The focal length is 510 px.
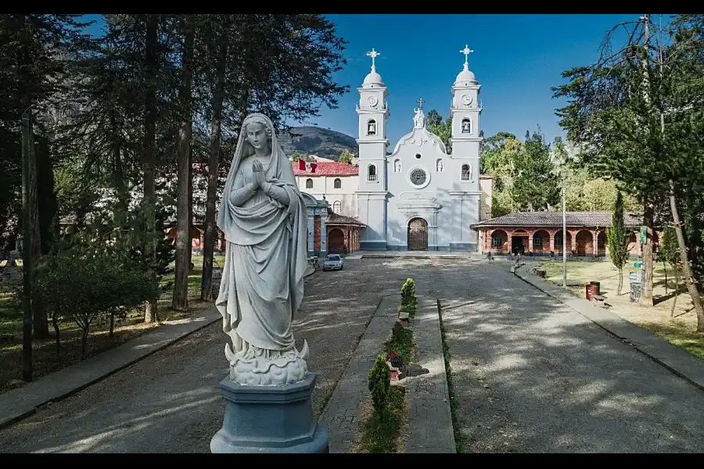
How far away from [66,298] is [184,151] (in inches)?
312

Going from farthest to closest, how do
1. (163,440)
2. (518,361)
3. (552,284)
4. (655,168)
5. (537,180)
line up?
(537,180), (552,284), (655,168), (518,361), (163,440)

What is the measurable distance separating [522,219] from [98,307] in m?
41.8

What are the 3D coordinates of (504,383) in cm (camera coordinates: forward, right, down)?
(951, 284, 277)

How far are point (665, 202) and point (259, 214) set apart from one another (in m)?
17.2

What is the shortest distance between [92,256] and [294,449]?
9.58 meters

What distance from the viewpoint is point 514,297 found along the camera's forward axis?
21.9 metres

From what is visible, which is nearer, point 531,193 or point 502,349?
point 502,349

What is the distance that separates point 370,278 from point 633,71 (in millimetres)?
16897

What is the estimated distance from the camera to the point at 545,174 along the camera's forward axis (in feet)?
185

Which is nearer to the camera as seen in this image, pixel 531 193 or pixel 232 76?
pixel 232 76

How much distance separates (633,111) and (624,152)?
1.29 metres

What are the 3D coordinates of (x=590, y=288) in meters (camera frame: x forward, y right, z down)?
(21.30, 9.91, 2.23)

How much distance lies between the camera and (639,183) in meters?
13.8

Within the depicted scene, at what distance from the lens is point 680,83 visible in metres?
14.5

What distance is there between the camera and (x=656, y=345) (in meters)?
12.4

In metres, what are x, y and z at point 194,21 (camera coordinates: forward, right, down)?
(14.43, -4.44, -6.01)

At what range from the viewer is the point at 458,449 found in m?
6.47

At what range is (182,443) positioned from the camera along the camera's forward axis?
22.0 ft

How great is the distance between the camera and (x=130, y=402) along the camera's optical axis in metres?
8.51

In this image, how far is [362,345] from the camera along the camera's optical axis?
12.6 m

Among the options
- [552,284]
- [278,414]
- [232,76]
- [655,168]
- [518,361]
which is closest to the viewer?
[278,414]

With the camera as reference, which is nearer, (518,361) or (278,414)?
(278,414)
